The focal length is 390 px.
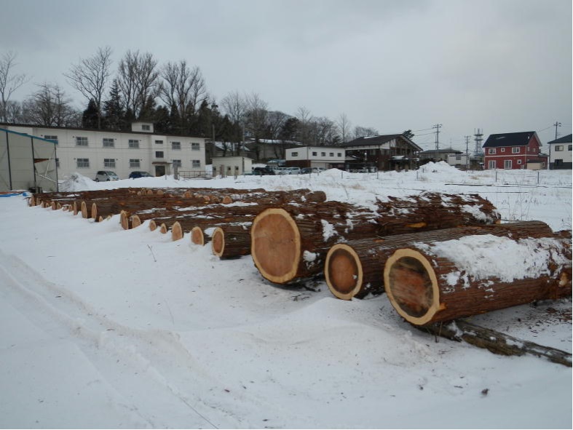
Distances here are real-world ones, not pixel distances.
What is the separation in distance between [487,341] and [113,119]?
67649 millimetres

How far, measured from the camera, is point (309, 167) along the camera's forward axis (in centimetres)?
6109

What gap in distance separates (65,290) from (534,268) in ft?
18.3

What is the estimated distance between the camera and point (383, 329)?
3.67 m

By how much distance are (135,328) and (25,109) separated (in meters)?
67.8

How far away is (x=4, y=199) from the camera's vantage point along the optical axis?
19.7 m

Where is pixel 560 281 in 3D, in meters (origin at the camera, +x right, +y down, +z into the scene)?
(2.92, 0.71, 4.15)

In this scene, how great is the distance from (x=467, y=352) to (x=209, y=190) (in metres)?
12.8

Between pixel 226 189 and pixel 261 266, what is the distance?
1075 cm

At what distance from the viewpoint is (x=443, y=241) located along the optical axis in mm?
3916

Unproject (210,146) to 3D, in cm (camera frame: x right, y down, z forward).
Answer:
(-1374, -1230, 6994)

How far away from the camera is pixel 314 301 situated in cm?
451

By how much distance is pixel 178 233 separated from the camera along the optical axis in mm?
7152

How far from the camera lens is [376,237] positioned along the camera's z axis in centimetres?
510

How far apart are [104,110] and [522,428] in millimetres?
69243

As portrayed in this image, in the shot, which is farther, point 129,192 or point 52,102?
point 52,102

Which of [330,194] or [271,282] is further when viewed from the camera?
[330,194]

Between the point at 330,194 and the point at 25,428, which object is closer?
the point at 25,428

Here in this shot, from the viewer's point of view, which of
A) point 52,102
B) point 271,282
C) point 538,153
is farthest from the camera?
point 538,153

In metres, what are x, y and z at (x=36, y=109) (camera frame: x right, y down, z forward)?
(-36.59, -15.47, 57.03)

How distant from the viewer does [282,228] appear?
16.0ft

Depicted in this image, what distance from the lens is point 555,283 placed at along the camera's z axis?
13.5ft

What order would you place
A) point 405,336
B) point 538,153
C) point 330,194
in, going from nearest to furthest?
point 405,336 < point 330,194 < point 538,153
